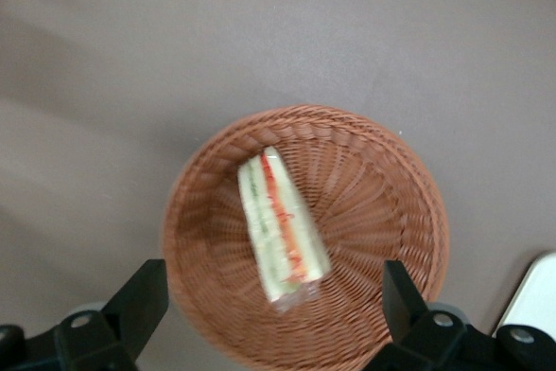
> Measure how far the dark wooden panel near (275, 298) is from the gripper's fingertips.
I can't tell, because I don't see any dark wooden panel.
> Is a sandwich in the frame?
yes
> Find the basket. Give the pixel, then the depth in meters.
(389, 201), 0.410 m
